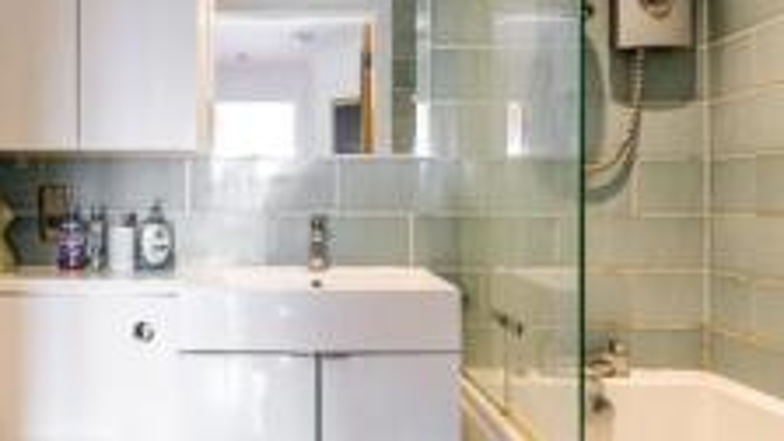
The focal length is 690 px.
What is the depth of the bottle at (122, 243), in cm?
171.9
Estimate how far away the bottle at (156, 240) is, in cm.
174.5
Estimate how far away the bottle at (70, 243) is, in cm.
178.0
